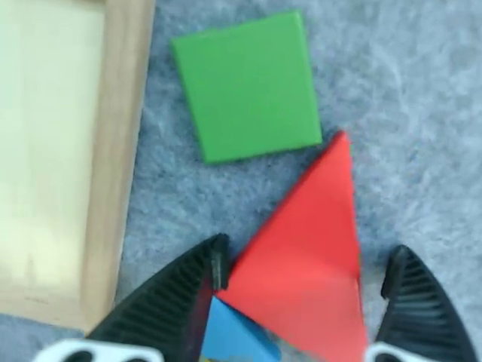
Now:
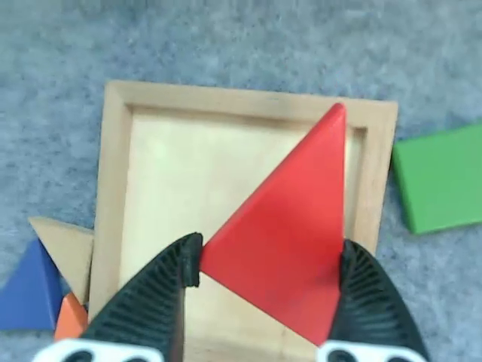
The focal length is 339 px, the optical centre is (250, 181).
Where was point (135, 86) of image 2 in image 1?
out of view
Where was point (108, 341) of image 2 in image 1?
on the gripper
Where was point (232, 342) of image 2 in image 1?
out of view
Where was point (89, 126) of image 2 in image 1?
out of view
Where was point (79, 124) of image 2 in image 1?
out of view
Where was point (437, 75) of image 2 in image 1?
out of view
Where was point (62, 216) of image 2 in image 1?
out of view
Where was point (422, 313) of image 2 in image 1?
[191, 241]
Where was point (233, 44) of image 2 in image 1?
out of view
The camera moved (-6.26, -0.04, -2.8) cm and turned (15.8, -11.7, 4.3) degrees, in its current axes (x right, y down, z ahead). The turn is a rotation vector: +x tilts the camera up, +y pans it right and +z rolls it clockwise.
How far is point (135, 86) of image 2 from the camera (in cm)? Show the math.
In image 1: out of view, so can't triangulate
Depth by eye: about 14.8 cm
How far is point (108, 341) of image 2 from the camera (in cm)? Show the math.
In image 1: it moves with the camera, so can't triangulate
Depth by eye: about 7.5 cm
